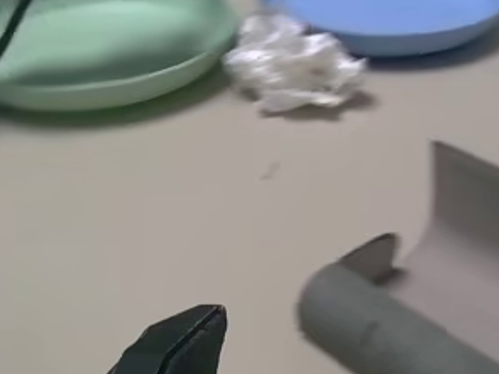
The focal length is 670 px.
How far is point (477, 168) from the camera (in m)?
0.27
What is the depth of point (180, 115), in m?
0.39
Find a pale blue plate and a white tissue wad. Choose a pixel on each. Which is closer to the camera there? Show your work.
Pale blue plate: pixel (389, 0), depth ≈ 52.8 cm
White tissue wad: pixel (291, 68), depth ≈ 38.7 cm
Compare the depths: 38.7 < 52.8
Closer: white tissue wad
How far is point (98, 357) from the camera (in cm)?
24.9
